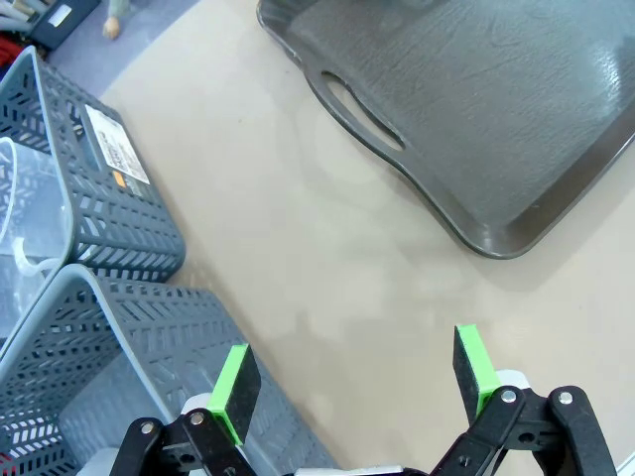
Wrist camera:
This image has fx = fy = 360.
**So how far away from us is the dark tray at (496, 119) in this picture? Report lengths in meters. Number only.**
0.228

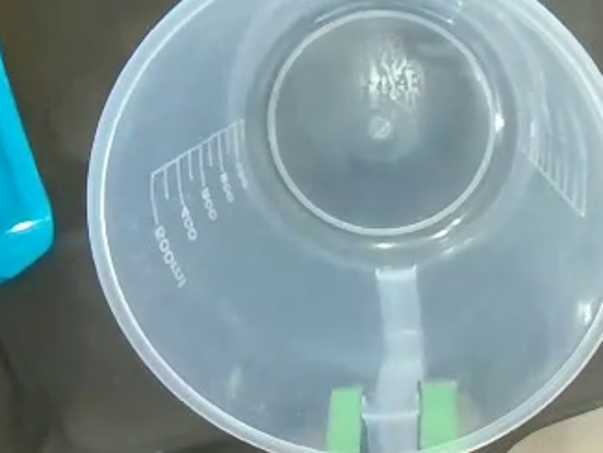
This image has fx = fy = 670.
**So how far away from us is the spot at (487, 188) in this picture? Report lengths in meters. Number only.**
0.204

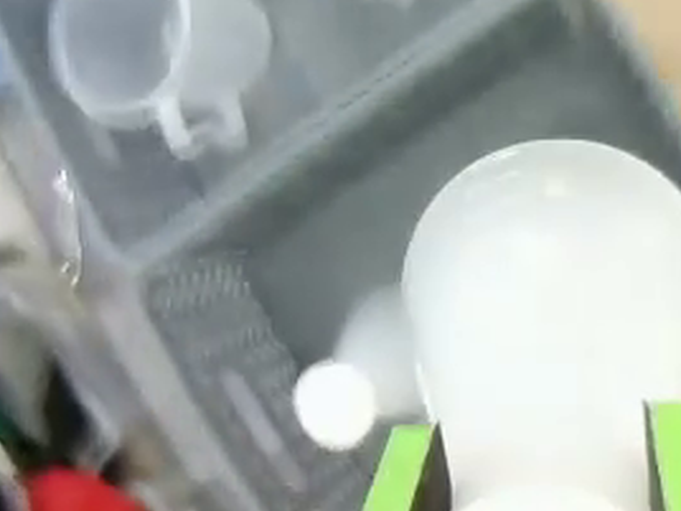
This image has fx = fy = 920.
**So how far away from us is the spot at (237, 382) in this picture? Report lengths in meters. Number only.**
0.555

